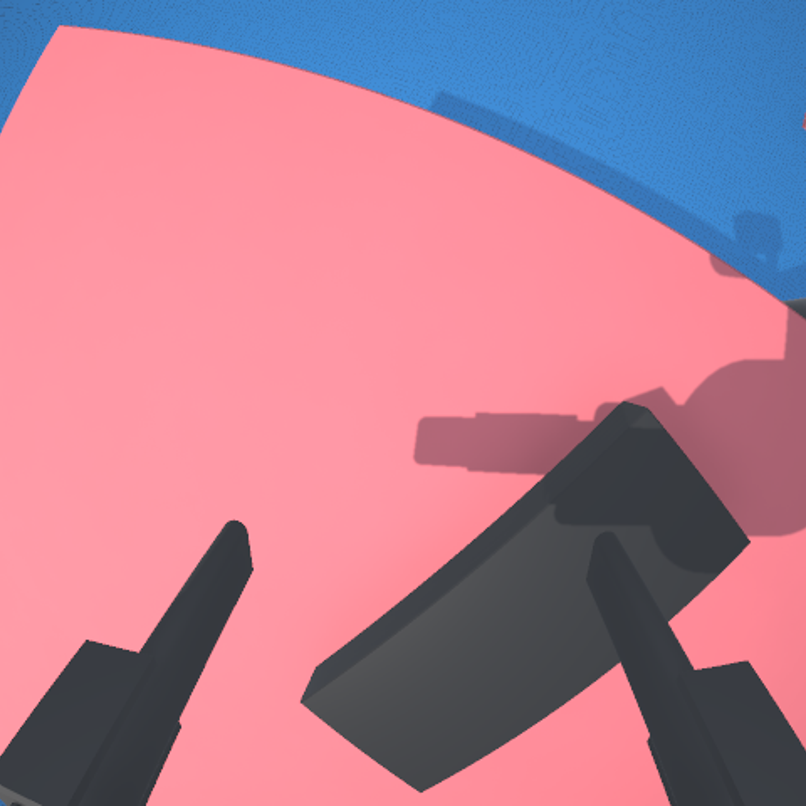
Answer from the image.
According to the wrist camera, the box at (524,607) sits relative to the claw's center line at 0.06 m down.
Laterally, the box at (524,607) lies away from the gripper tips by 0.05 m to the right.
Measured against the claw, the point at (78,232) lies left.
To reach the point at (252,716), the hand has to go left.
